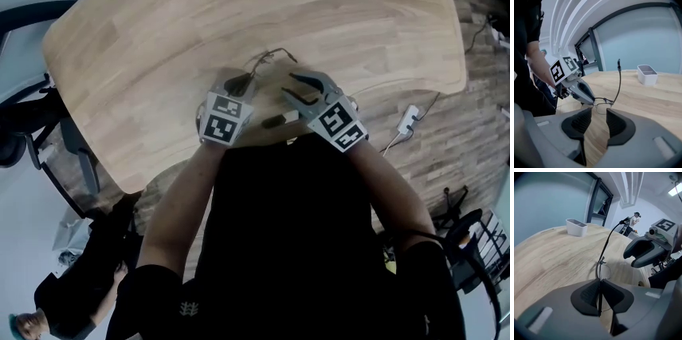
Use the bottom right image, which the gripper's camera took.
Query: For this image, determine the depth of the spot at (614, 276).
a) 0.500 m
b) 0.147 m
c) 0.923 m
d) 0.271 m
Result: b) 0.147 m
Query: Need depth of the small white tray at (576, 227) from the camera.
a) 0.051 m
b) 0.087 m
c) 0.251 m
d) 0.148 m
Result: c) 0.251 m
Query: how far is the spot at (558, 282) from the spot at (553, 255) in real life
a) 0.050 m
b) 0.107 m
Result: b) 0.107 m
